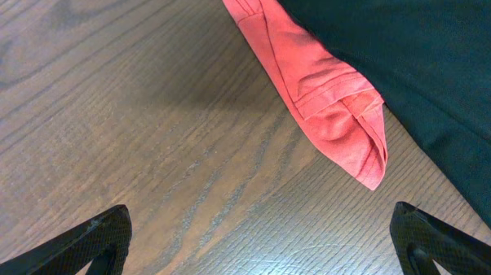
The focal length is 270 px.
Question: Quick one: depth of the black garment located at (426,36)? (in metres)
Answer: ~0.226 m

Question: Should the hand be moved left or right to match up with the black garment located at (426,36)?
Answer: right

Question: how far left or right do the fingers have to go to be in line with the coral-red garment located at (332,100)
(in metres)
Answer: right: 0.058 m

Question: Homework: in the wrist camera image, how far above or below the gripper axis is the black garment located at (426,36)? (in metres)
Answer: up: 0.050 m

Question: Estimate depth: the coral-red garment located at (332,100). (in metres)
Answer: ~0.213 m

